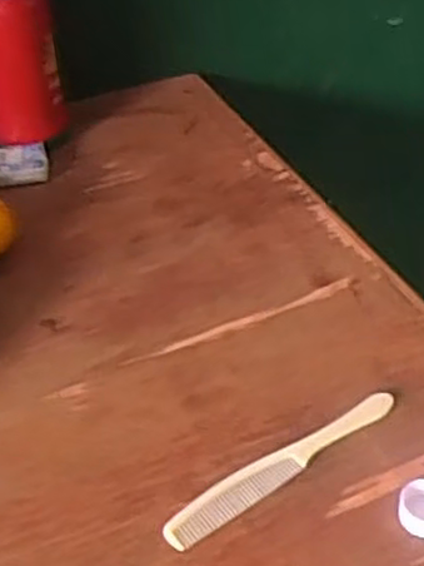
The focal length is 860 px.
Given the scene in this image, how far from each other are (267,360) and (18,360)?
0.18m

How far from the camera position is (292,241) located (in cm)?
72.7

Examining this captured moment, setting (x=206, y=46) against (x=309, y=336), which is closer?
(x=309, y=336)

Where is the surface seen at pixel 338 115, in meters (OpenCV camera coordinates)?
(0.167, -0.220, 1.121)

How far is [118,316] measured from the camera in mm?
663

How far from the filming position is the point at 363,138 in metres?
1.15

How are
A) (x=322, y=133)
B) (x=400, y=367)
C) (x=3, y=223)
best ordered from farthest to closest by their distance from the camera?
(x=322, y=133), (x=3, y=223), (x=400, y=367)

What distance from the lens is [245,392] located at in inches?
23.60

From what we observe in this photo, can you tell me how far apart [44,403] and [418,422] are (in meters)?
0.26

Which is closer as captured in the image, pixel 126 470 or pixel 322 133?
pixel 126 470

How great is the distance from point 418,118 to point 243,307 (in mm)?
608

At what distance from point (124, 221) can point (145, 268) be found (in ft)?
0.21

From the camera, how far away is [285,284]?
2.246ft

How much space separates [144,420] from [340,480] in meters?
0.14

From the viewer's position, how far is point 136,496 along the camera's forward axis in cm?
54.3

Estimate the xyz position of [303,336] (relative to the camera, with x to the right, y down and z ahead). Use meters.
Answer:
(0.068, 0.039, 0.640)

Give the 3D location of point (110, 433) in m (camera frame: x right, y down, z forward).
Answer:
(-0.067, 0.100, 0.581)

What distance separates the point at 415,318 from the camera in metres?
0.65

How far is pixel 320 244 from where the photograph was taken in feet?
2.37

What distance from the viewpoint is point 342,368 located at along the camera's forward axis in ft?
2.02

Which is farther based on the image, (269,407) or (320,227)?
(320,227)

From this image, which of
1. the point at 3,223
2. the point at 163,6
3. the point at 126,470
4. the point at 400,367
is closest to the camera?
the point at 126,470

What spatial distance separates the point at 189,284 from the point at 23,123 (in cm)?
25.8
